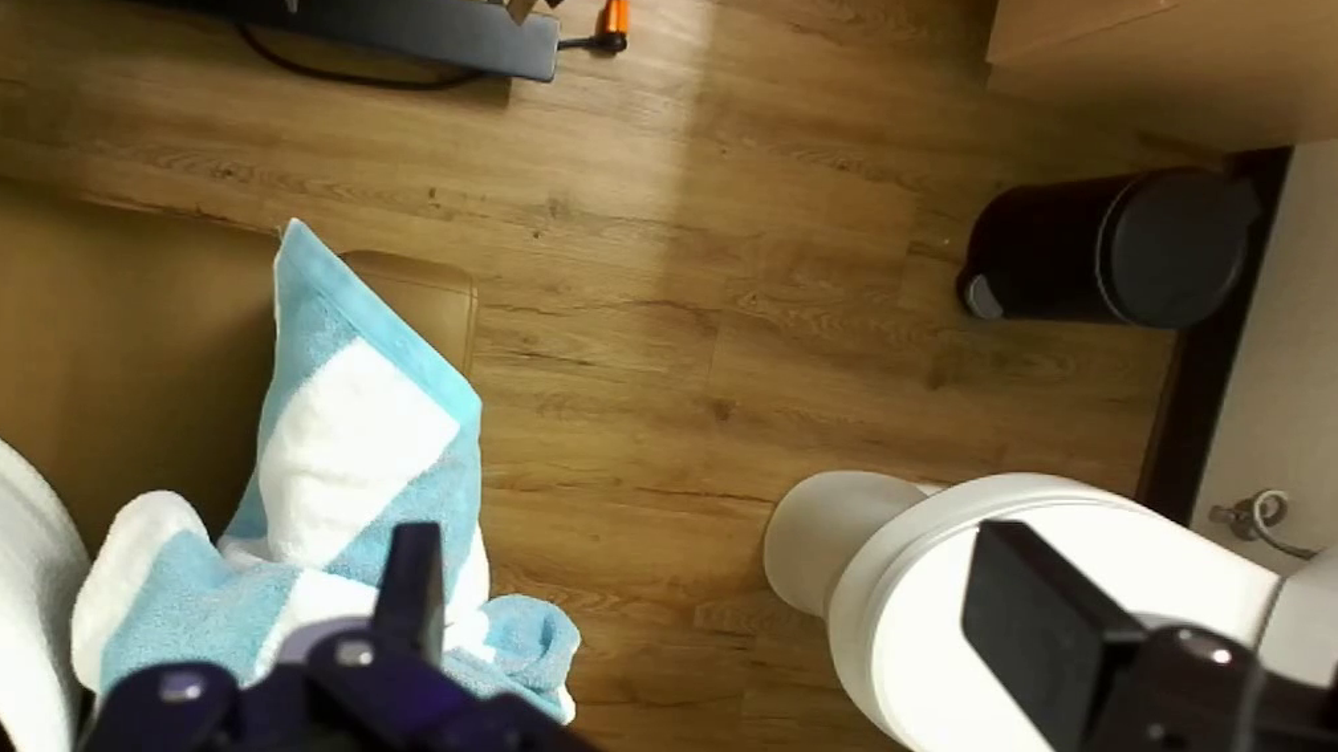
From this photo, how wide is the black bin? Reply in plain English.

Something like 18.5 centimetres.

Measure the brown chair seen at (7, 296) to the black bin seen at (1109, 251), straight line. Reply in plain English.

I get 121.9 centimetres.

